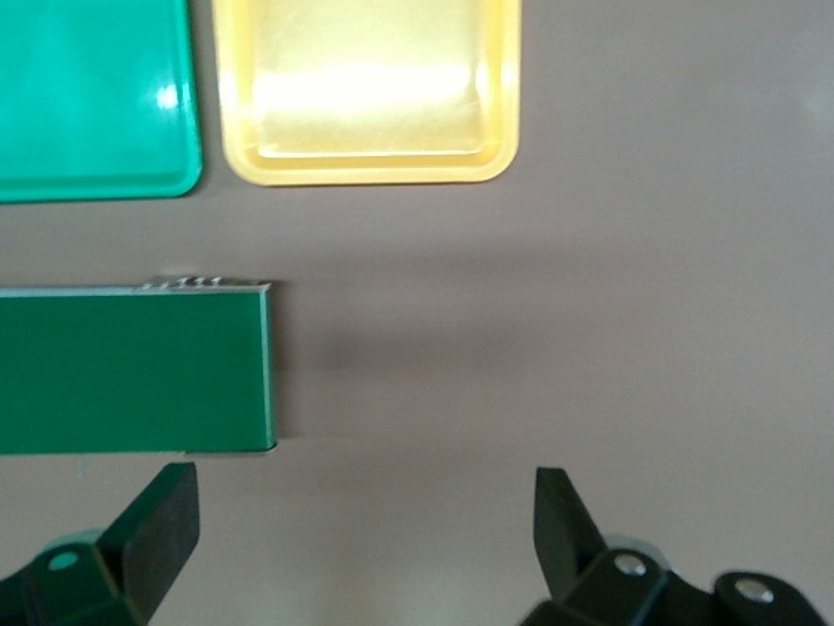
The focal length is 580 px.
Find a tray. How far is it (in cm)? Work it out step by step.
Pixel: (367, 27)
Edges: (217, 48), (519, 48)
Span in pixels = 519 - 217 = 302 px
True span ~ 26.6 cm
Distance from the camera = focal length * true span / span in pixels = 580 * 26.6 / 302 = 51.1 cm
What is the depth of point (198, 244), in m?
0.555
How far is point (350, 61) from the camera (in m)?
0.529
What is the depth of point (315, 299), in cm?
57.0
